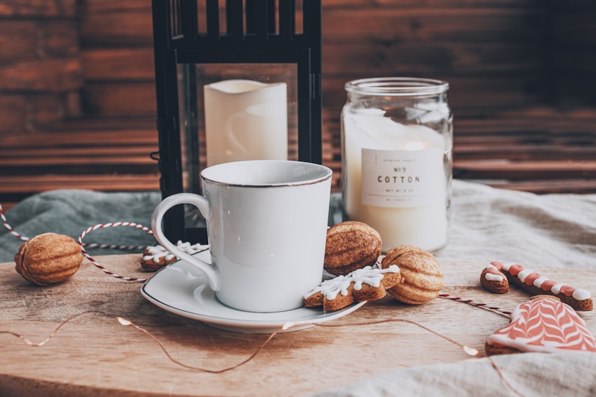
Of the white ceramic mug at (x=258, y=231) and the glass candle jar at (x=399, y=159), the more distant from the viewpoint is the glass candle jar.
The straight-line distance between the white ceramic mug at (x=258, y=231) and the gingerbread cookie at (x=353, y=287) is 6.5 centimetres.
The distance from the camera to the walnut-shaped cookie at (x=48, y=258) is 62.7 centimetres.
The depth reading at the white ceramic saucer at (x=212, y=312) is 55.9 centimetres.
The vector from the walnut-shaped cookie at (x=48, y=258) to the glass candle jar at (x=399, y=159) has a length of 25.8 centimetres.
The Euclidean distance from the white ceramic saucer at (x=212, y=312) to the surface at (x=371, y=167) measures 19.4 centimetres.
